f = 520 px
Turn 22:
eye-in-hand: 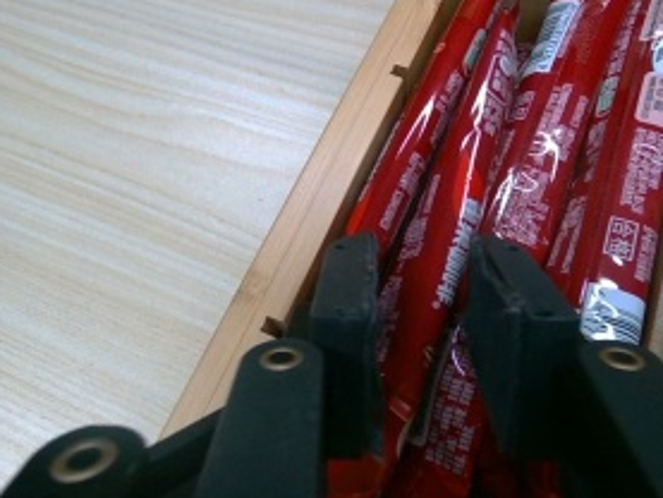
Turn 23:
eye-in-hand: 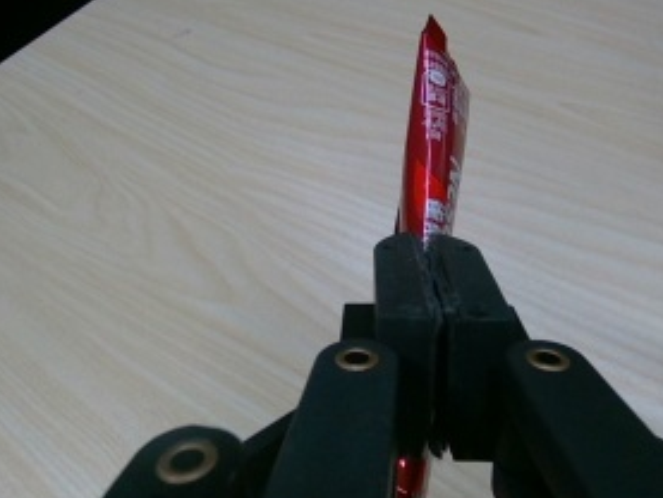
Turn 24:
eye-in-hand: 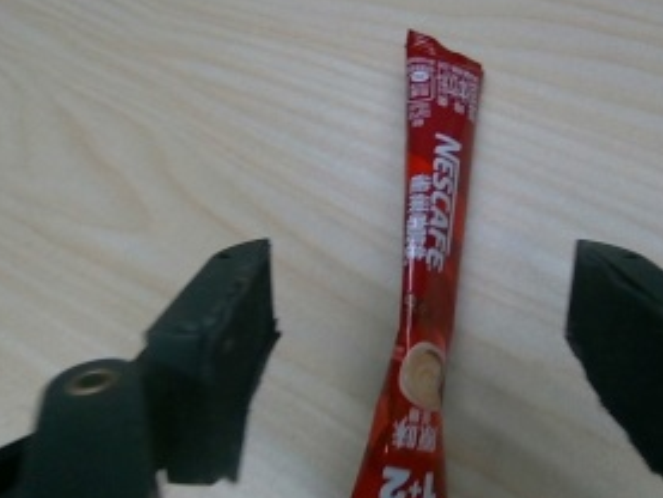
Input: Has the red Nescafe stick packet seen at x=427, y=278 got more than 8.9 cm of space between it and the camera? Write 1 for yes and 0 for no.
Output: 1
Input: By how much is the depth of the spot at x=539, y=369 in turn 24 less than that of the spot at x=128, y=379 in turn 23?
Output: 11.8 cm
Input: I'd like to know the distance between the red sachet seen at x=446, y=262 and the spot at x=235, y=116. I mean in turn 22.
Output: ~14.7 cm
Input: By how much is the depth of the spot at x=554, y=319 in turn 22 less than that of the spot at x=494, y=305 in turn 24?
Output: 6.7 cm
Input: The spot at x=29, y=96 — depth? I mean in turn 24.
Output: ~20.0 cm
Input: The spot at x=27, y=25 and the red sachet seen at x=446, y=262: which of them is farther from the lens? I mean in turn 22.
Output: The spot at x=27, y=25
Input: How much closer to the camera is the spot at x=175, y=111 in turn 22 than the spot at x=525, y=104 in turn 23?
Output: 6.1 cm
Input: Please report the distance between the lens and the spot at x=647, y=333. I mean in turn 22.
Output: ~9.7 cm
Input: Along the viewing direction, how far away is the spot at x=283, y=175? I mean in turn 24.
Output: ~16.2 cm
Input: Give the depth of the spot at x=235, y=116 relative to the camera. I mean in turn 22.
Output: ~22.2 cm
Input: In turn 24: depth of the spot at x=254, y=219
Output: ~15.8 cm
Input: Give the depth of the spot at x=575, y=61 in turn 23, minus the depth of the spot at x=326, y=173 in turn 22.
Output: 18.1 cm
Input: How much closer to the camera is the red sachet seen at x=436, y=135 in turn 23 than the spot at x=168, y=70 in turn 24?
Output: 6.9 cm
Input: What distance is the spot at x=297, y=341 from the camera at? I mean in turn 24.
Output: ~14.1 cm
